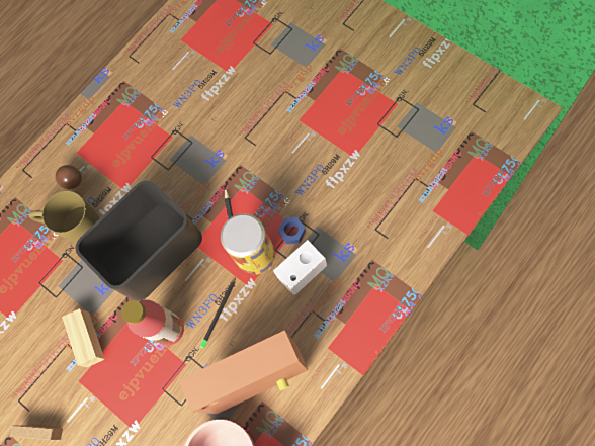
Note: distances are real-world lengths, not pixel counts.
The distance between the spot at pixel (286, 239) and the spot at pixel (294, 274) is 0.075 m.
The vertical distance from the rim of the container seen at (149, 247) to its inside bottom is 0.090 m.
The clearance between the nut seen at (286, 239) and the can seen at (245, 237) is 0.020 m.
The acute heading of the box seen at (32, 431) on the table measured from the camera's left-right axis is 5 deg.
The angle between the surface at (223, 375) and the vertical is 90 deg.
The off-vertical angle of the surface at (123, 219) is 0 deg.
